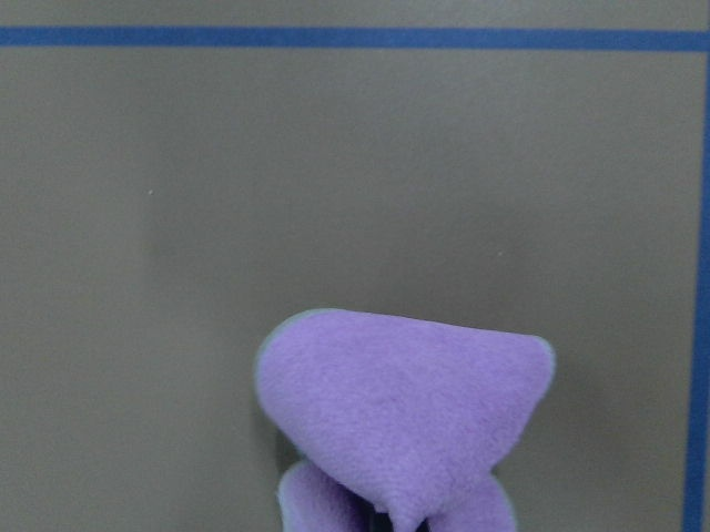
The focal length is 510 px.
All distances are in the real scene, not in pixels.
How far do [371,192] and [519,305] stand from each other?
9.1 centimetres

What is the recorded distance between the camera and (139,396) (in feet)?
0.84

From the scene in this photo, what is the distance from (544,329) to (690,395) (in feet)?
0.26

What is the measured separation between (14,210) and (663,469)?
34.7cm

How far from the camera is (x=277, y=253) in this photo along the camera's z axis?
254 millimetres

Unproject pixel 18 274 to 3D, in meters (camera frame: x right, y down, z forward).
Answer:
(-0.171, 0.005, 0.258)

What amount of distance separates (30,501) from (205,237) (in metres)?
0.16

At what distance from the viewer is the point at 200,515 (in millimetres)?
257

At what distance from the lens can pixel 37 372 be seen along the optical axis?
10.19 inches

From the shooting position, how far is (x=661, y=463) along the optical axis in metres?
0.25

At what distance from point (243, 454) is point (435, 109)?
0.642 feet

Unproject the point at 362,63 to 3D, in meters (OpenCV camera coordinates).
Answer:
(0.003, -0.098, 0.251)

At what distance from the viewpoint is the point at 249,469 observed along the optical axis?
25.6cm

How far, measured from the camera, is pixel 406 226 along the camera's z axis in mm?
251

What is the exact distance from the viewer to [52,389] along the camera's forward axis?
10.19 inches

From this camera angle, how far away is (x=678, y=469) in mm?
249

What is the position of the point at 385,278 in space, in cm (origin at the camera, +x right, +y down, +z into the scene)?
(1.4, 0.7, 25.2)

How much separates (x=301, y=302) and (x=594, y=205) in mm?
150
